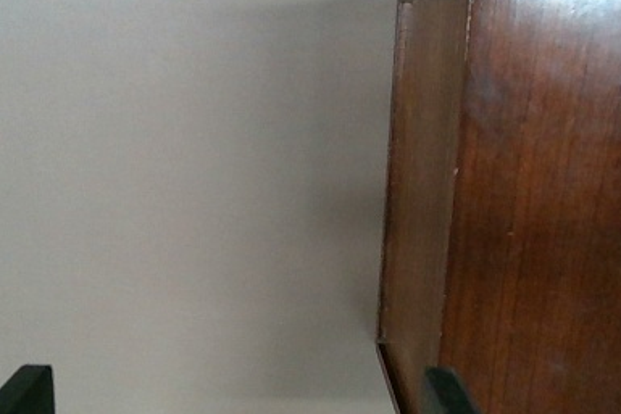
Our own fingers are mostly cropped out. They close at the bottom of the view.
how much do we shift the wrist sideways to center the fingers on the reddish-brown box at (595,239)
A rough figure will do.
8 inches to the right

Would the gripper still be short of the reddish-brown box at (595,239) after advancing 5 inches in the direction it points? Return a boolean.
true

